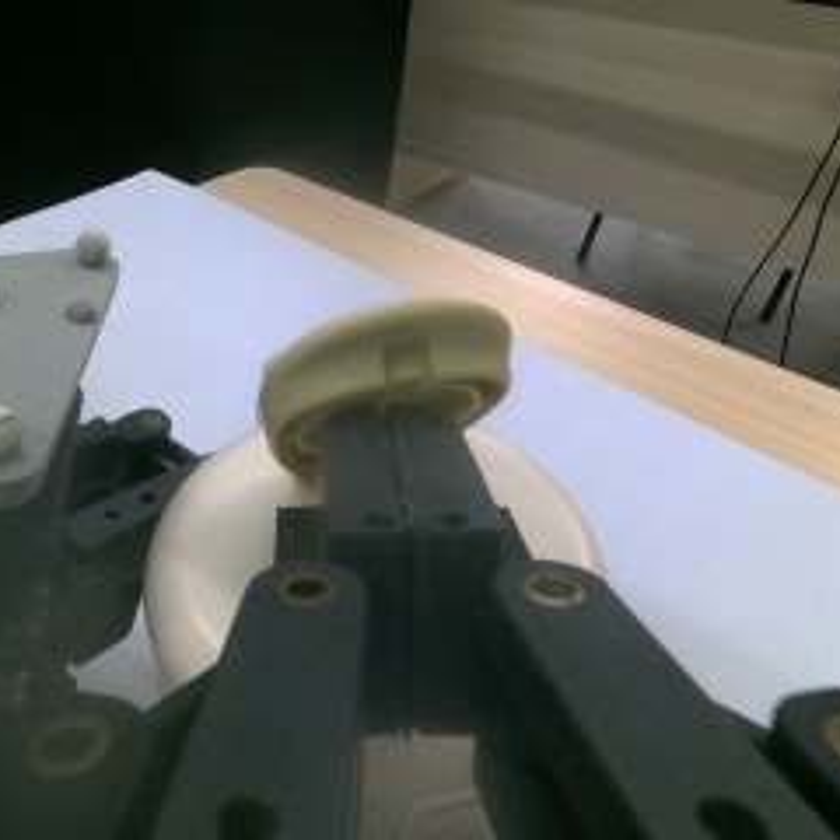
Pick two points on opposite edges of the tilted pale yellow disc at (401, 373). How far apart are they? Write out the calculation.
Real size ≈ 3.5 cm
Endpoints: (264, 419), (510, 337)
Size in pixels = √((510 - 264)² + (419 - 337)²) = 259 px
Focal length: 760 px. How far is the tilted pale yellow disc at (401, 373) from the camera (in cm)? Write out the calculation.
Distance from the camera = focal length × real size / size in pixels = 760 × 3.5 / 259 = 10.3 cm
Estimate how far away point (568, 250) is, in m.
1.764
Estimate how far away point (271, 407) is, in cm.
10.3
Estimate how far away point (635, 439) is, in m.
0.316
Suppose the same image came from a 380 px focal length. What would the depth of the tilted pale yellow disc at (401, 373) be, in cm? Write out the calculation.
Distance from the camera = focal length × real size / size in pixels = 380 × 3.5 / 259 = 5.1 cm
